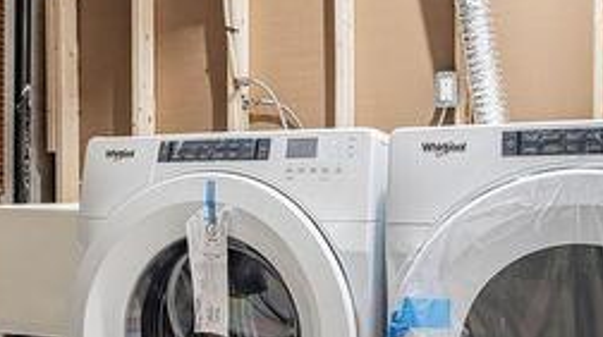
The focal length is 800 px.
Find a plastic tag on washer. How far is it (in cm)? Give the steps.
Position in the image: (209, 264)
Edge pixels: (209, 182), (211, 333)
Size in the image = sqrt((211 - 209)^2 + (333 - 182)^2) = 151 px
Real size: about 25.5 cm
Depth = focal length * real size / size in the image = 800 * 25.5 / 151 = 135.1 cm
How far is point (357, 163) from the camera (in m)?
1.316
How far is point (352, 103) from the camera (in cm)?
213.2
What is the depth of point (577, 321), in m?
1.246
